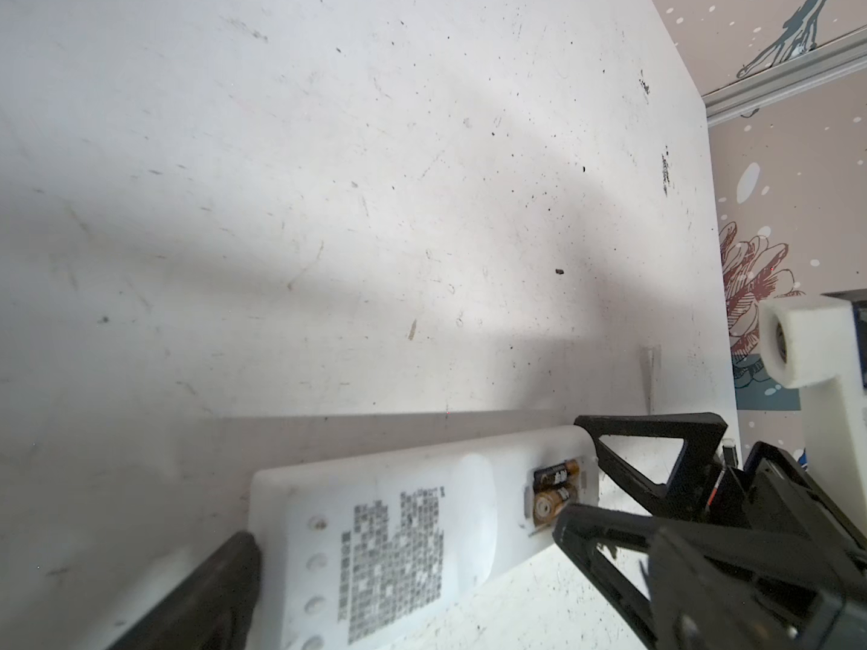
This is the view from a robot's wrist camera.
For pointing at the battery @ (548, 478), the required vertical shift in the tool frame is down.
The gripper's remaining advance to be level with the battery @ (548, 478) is 69 millimetres.
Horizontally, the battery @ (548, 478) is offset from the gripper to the right.
